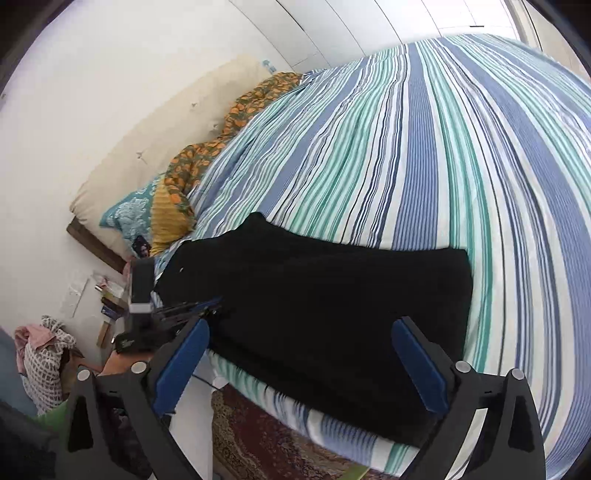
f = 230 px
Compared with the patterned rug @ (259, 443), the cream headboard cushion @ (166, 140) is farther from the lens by 327 mm.
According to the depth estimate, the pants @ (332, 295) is 238 mm from the camera.
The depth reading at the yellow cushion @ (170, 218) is 679 mm.
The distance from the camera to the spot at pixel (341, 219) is 325 mm.
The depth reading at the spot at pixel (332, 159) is 447 mm.
